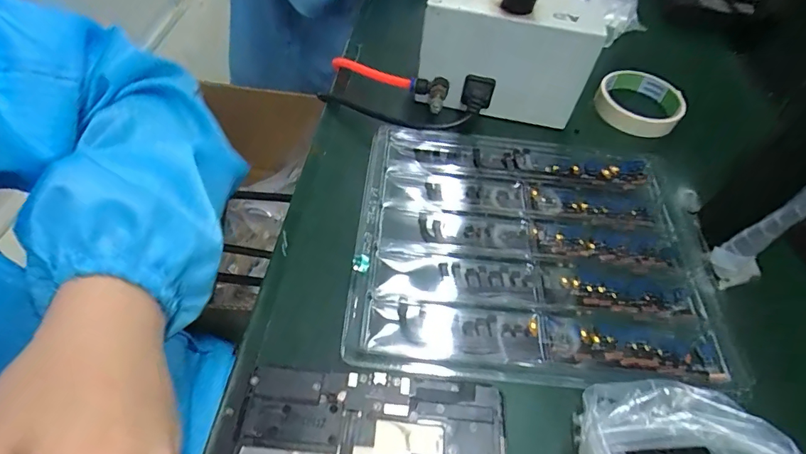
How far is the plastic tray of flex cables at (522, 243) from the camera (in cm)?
35.1
